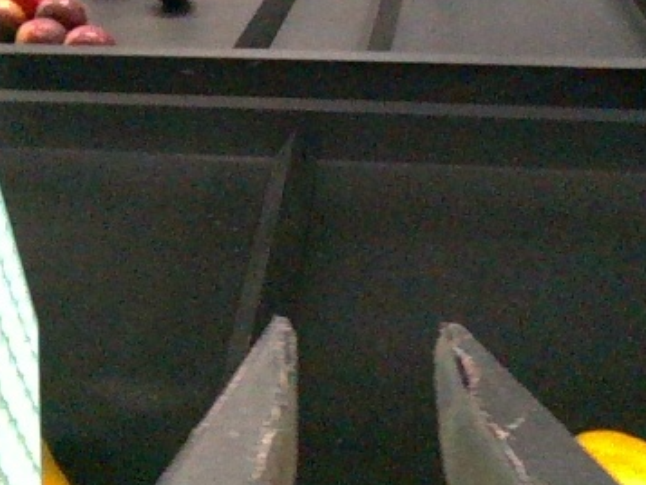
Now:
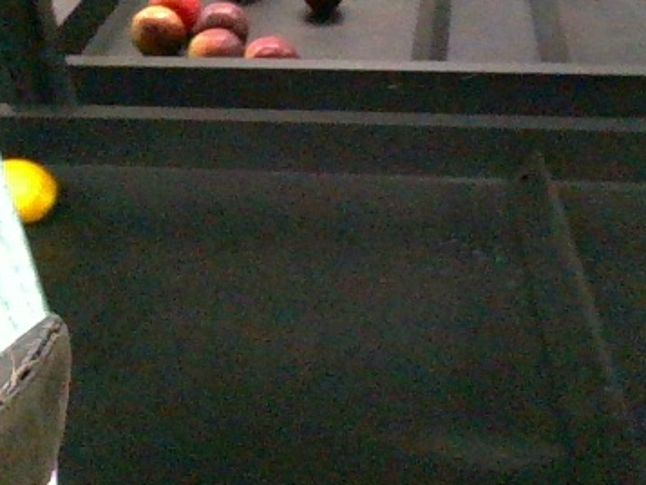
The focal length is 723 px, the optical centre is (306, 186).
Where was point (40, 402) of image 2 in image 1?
on the gripper
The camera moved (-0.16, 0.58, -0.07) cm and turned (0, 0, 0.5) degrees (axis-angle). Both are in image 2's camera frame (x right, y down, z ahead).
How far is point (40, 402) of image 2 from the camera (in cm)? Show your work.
Same point in image 1: it moves with the camera, so can't triangulate
Depth by eye ≈ 8.9 cm
